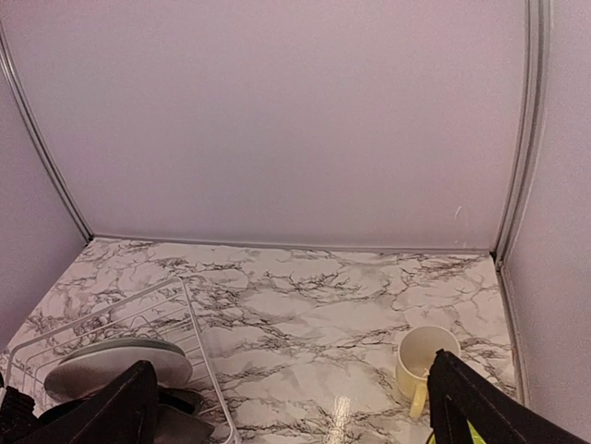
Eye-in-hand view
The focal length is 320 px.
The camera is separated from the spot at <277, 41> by forty-six centimetres.
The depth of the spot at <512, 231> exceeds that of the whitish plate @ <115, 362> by twenty-two centimetres.
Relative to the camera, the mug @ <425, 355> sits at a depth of thirty-nine centimetres.
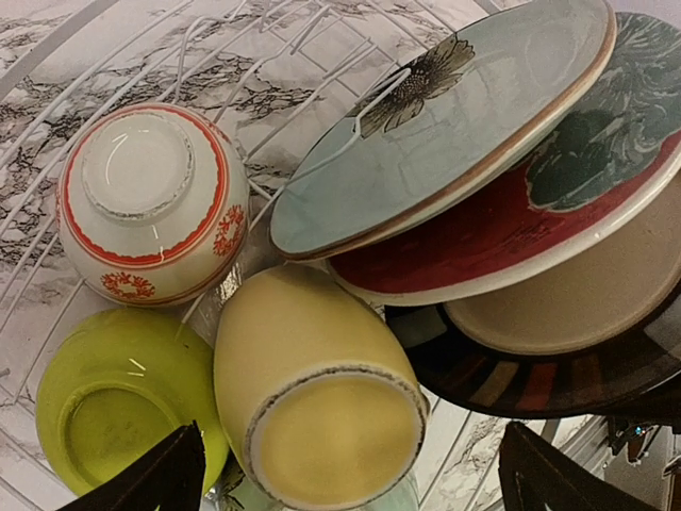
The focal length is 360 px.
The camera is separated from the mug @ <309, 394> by nine centimetres.
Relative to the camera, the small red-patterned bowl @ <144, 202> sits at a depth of thirteen centimetres.
